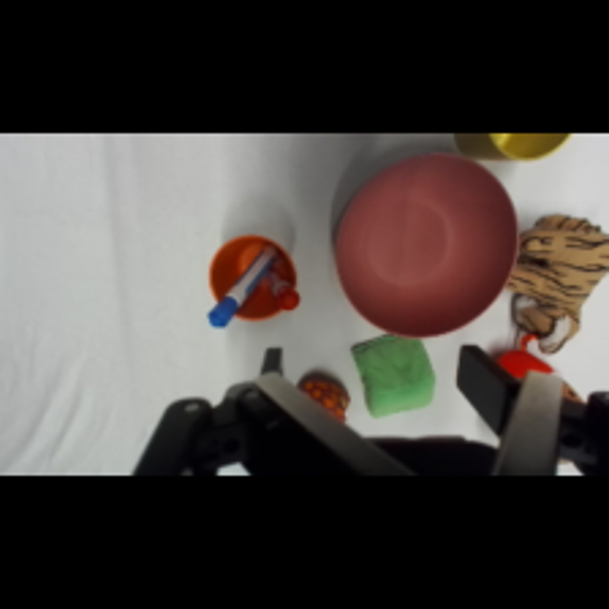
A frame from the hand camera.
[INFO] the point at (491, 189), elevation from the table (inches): 2.2
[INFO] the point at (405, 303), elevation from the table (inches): 0.7
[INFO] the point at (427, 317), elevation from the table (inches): 1.6
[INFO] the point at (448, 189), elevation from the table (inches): 0.9
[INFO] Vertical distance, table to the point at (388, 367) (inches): 1.1
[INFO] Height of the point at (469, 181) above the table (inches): 1.7
